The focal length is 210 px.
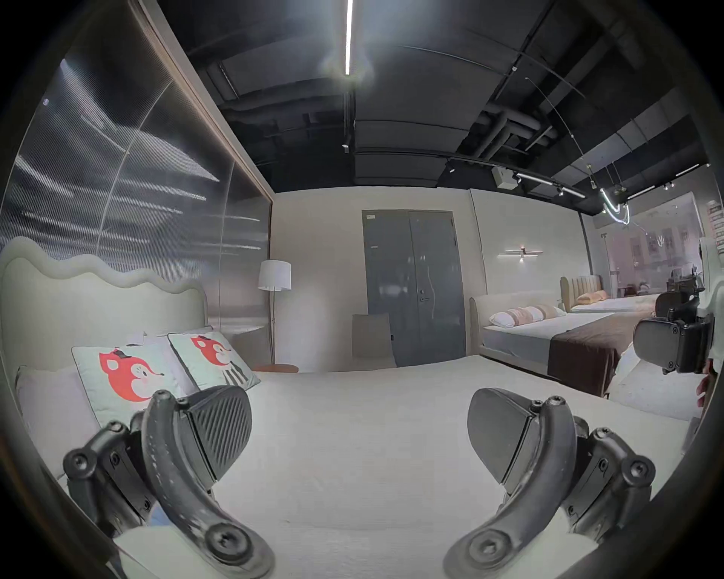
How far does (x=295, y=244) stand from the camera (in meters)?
2.96

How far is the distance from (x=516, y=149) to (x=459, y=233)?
2.44 metres

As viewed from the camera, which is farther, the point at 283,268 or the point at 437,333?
the point at 437,333

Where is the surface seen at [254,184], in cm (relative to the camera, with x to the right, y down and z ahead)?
(-142.0, -136.7, 237.4)

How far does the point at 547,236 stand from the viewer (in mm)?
3136

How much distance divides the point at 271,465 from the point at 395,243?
2949 millimetres

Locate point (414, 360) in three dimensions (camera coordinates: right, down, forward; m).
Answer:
(0.737, 1.029, 2.901)

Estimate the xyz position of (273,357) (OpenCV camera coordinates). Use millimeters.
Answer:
(-1211, 938, 2679)

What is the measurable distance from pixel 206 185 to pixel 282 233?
5.243ft

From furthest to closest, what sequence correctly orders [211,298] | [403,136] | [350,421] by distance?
[403,136], [211,298], [350,421]

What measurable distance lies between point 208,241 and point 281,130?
247.3 cm

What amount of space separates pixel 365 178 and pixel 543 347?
3.11 m

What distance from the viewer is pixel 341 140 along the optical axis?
3083 mm

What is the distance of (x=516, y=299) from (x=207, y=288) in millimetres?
3915

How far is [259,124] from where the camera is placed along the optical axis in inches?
96.25

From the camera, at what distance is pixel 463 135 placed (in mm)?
1906

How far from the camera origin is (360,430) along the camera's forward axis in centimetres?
60.7

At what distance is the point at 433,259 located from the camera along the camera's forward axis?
3.04m

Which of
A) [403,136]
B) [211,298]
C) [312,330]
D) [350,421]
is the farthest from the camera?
[312,330]

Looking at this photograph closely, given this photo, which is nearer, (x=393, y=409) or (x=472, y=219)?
(x=393, y=409)

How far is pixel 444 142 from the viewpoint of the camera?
6.865 feet

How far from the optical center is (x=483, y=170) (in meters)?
3.24

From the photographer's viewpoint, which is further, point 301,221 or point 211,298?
point 301,221
